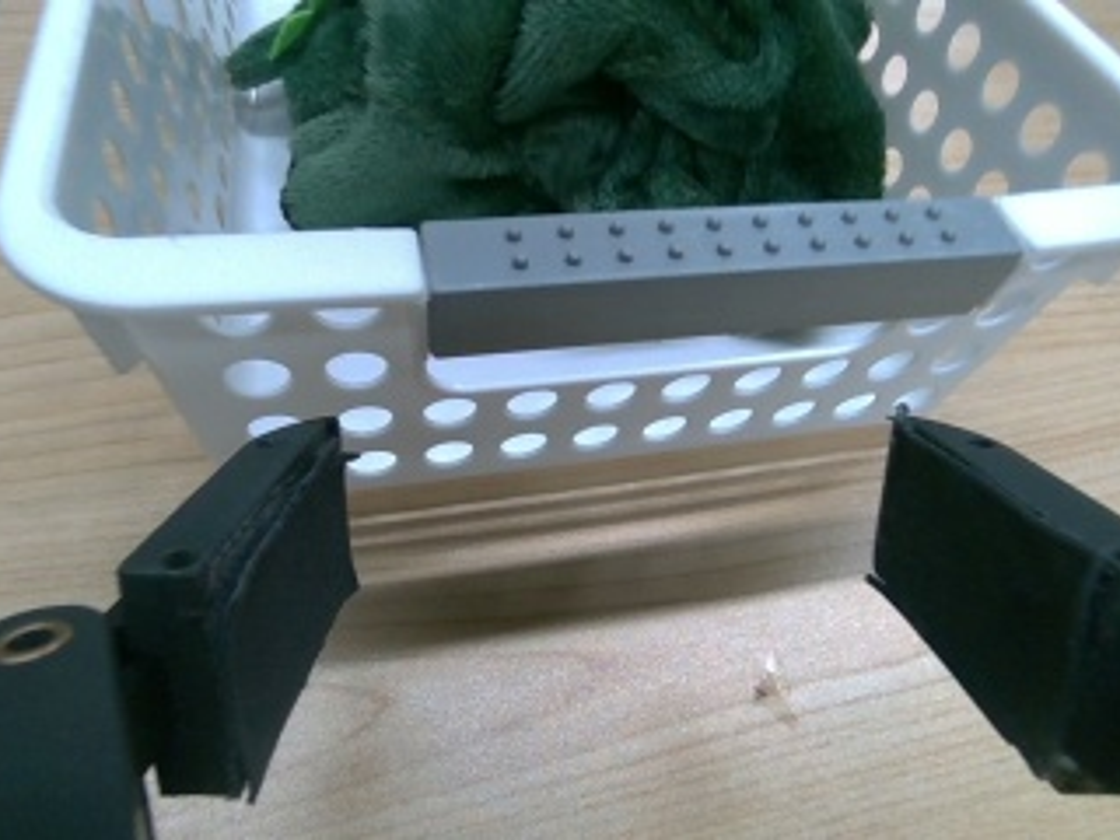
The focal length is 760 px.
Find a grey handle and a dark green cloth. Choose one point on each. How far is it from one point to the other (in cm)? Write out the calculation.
Grey handle: at (715, 274), depth ≈ 9.3 cm
Dark green cloth: at (582, 89), depth ≈ 15.8 cm
Offset across the image ≈ 5.2 cm
Depth offset = 15.8 - 9.3 = 6.5 cm
Total distance = sqrt(offset across the image^2 + depth offset^2) = sqrt(5.2^2 + 6.5^2) = 8.3 cm
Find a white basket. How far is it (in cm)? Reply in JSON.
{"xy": [124, 246], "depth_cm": 8.7}
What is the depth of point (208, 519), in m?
0.072
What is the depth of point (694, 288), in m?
0.094
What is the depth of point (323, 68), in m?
0.182
